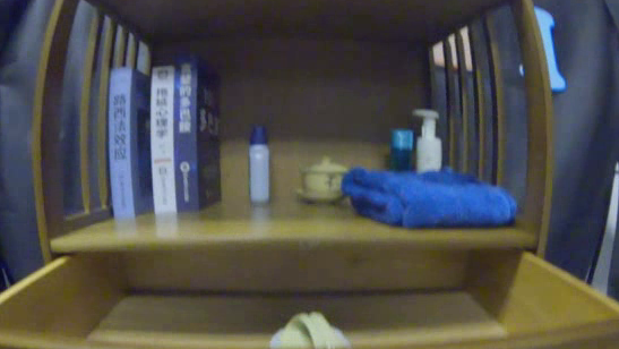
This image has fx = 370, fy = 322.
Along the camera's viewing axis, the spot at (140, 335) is 32 cm out.
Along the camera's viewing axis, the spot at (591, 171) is 79 cm out.
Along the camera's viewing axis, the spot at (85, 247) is 32 cm out.
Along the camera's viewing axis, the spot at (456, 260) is 48 cm out.
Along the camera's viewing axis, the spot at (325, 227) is 39 cm out.
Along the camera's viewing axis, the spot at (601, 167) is 79 cm out.
